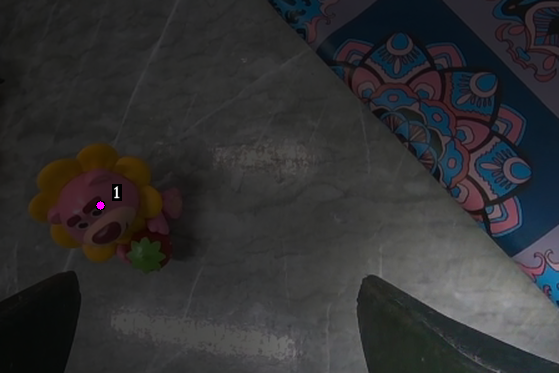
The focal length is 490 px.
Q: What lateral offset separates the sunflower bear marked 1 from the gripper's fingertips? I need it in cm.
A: Left 5 cm
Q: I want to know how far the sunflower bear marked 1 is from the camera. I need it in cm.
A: 21 cm
